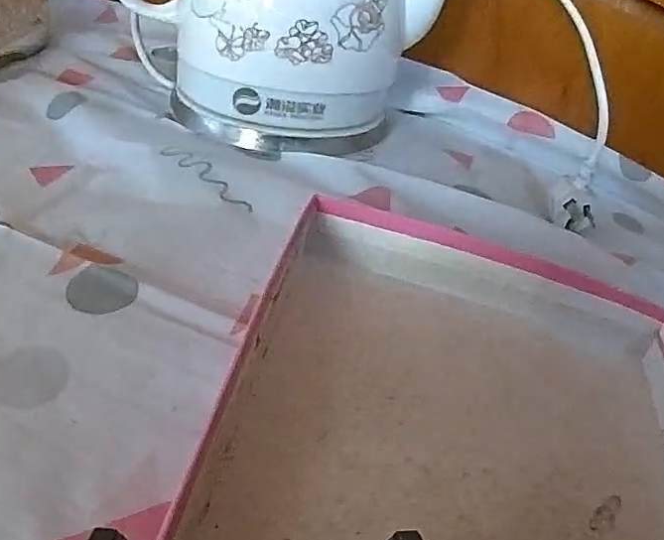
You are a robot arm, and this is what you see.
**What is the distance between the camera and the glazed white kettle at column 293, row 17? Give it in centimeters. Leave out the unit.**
33

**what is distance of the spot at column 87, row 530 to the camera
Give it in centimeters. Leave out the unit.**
16

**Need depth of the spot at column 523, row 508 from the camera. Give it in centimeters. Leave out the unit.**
19

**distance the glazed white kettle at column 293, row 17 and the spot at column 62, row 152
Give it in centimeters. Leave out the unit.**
16

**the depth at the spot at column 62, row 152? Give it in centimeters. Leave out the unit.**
34

